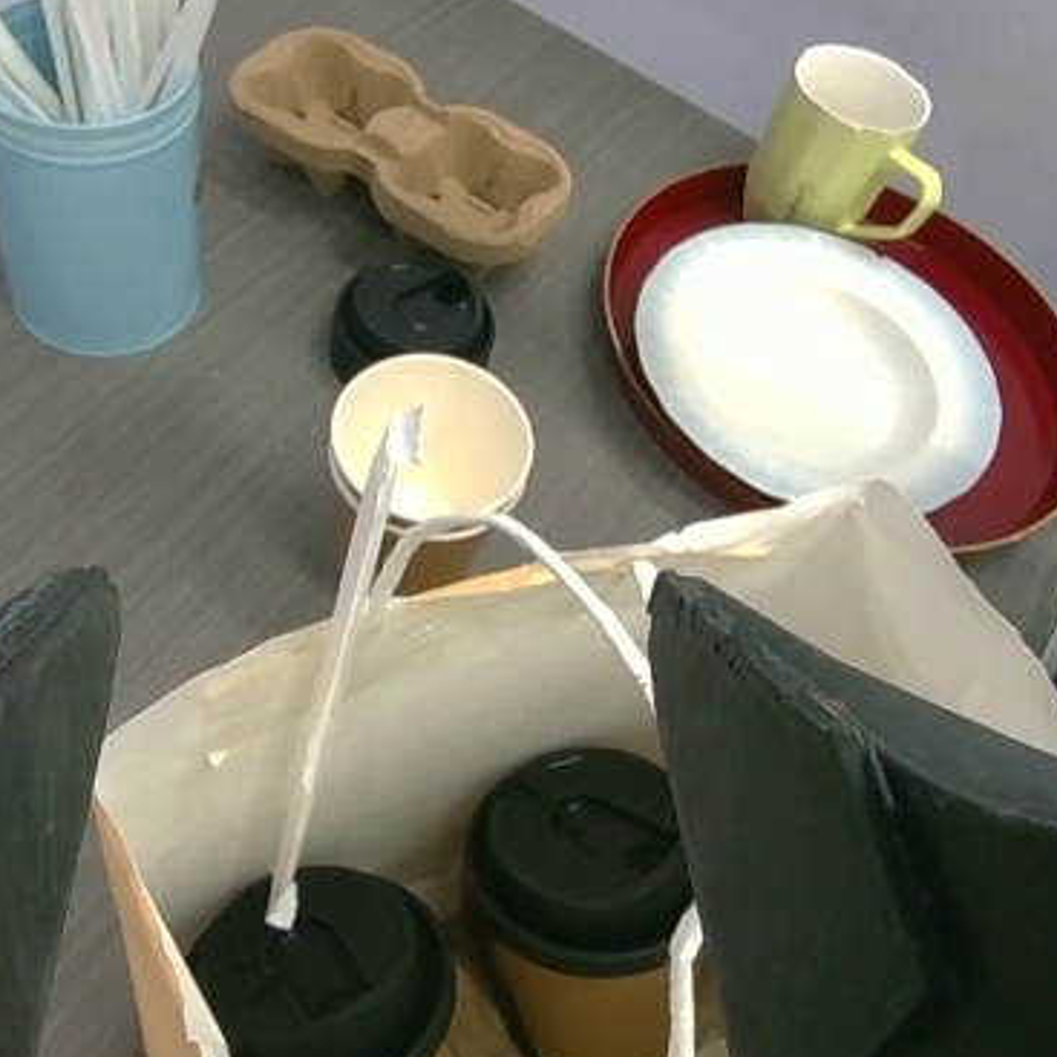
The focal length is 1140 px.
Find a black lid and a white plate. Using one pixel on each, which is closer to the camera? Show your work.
Black lid: pixel (571, 845), depth ≈ 37.2 cm
White plate: pixel (802, 355), depth ≈ 65.2 cm
Compare the depths: 37.2 < 65.2
Closer to the camera: black lid
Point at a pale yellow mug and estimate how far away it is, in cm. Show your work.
Pixel: (853, 110)
Edges: (836, 231), (869, 53)
Size in pixels = √((869 − 836)² + (231 − 53)²) = 181 px
Real size ≈ 10.8 cm
Depth = focal length × real size ÷ size in pixels = 1140 × 10.8 ÷ 181 = 68.0 cm
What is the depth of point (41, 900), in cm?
11.8
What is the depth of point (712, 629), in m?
0.121
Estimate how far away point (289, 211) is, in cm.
70.0
